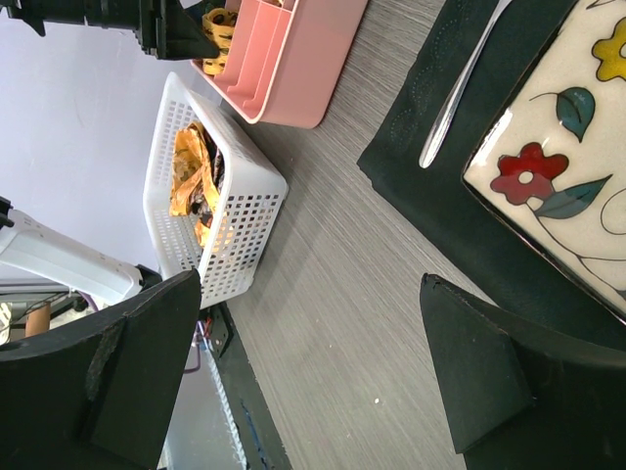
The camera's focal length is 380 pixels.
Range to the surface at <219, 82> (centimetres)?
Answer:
The camera is 50.3 cm from the surface at <219, 82>.
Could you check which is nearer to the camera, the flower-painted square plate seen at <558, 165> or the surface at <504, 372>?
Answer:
It's the surface at <504, 372>.
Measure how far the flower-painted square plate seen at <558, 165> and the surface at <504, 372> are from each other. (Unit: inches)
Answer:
Looks like 7.6 in.
